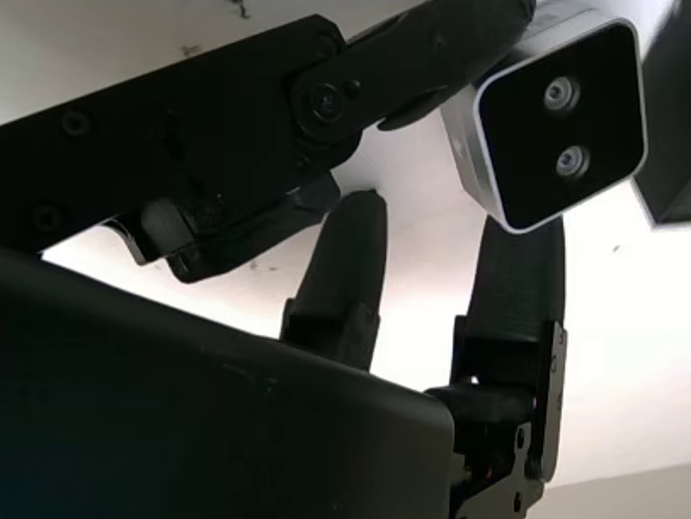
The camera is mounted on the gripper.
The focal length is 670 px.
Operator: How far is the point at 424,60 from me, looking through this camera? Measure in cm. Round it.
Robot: 10 cm
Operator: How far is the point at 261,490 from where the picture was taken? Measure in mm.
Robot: 68 mm
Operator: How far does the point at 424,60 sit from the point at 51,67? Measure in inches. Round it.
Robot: 4 in
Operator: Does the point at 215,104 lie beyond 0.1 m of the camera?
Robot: No
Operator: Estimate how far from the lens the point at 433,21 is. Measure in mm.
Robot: 101 mm
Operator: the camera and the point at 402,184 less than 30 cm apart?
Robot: Yes
